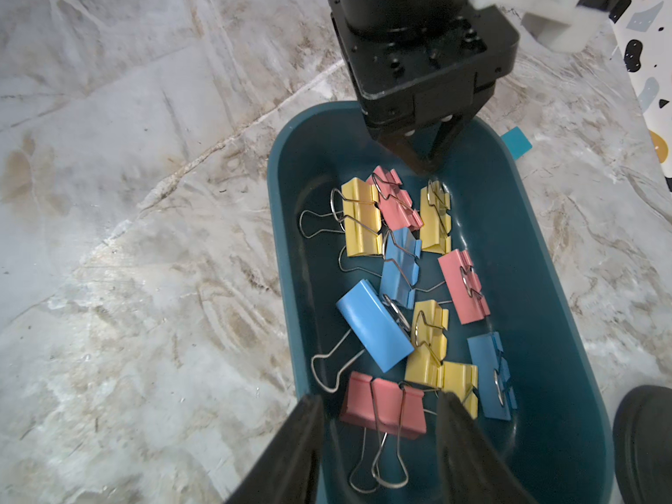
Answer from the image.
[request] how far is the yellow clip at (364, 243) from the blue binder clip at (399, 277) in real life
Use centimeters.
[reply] 3.4 centimeters
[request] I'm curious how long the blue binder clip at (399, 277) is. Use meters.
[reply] 0.052 meters
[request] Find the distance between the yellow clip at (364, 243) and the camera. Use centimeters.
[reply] 20.7 centimeters
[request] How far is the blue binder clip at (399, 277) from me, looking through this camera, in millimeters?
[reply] 209 millimeters
